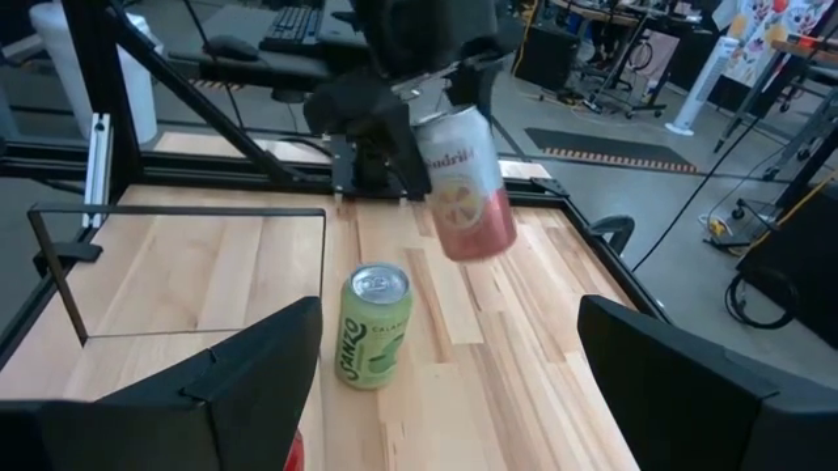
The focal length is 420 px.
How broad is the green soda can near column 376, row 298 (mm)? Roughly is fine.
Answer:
58
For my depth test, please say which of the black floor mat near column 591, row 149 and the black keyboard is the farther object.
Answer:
black floor mat
